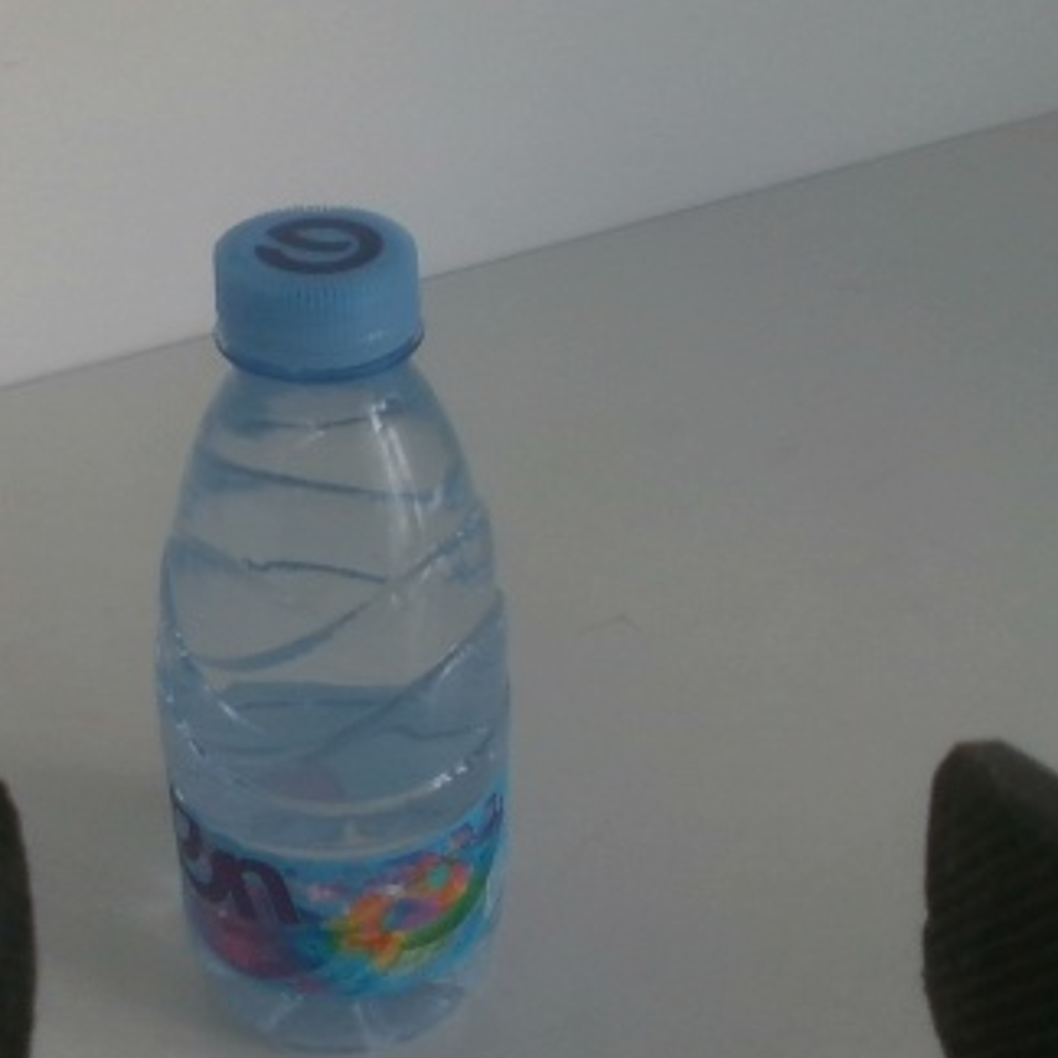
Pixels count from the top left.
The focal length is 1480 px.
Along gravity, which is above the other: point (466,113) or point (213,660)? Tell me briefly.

Point (213,660) is higher.

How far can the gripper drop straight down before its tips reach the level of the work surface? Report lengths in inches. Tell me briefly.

The tips are 6.2 in up.

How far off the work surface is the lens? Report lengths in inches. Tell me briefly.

It's 9.8 in up.

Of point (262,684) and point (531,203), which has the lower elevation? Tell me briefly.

It's point (531,203).

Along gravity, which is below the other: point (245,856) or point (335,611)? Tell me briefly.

Point (245,856) is lower.

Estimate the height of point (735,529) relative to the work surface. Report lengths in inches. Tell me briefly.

It's 0.0 in up.

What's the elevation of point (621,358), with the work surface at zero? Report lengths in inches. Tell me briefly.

It's 0.0 in up.

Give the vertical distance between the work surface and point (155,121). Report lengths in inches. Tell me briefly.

It's 3.2 in up.

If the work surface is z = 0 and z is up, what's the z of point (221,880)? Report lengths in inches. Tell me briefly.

Its height is 1.4 in.

